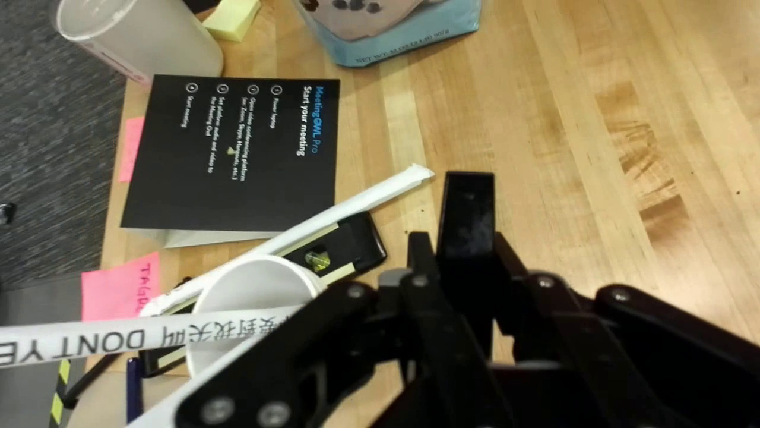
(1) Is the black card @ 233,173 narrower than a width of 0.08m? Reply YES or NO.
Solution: NO.
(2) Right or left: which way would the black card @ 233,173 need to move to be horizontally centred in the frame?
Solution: right
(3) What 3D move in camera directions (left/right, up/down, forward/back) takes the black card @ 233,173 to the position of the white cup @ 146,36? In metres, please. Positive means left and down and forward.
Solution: (0.079, -0.121, 0.006)
